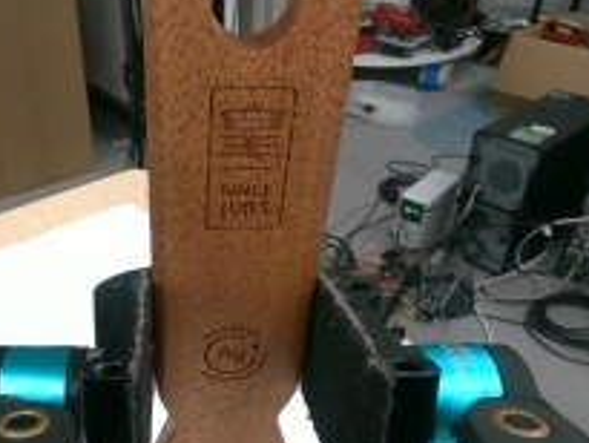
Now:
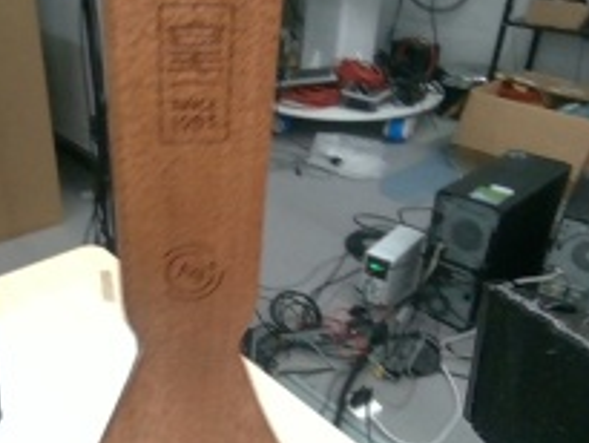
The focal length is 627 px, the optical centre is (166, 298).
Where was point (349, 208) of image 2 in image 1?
[382, 156]
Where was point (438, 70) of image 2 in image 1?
[477, 14]
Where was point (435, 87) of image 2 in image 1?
[474, 32]
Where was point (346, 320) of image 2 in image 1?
[378, 264]
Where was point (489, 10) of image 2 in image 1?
out of view
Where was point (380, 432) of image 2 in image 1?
hidden
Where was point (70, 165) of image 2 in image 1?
[102, 115]
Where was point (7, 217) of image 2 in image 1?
[40, 164]
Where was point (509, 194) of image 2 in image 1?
[551, 133]
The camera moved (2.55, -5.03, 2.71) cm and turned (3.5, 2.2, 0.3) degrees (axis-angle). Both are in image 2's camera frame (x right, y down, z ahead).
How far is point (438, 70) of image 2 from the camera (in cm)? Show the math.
Match in image 1: (477, 14)
Lens distortion: small
With the camera's turn undone = (477, 14) rotated by (-3.5, -2.2, -0.3) degrees = (439, 62)
Parallax in y = 62 - 70 = -8 px, too small to triangulate
Depth ≈ 292.8 cm
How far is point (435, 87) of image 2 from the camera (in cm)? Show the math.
Match in image 1: (474, 32)
Lens distortion: small
With the camera's turn undone = (474, 32) rotated by (-3.5, -2.2, -0.3) degrees = (437, 79)
Parallax in y = 79 - 87 = -8 px, too small to triangulate
Depth ≈ 284.4 cm
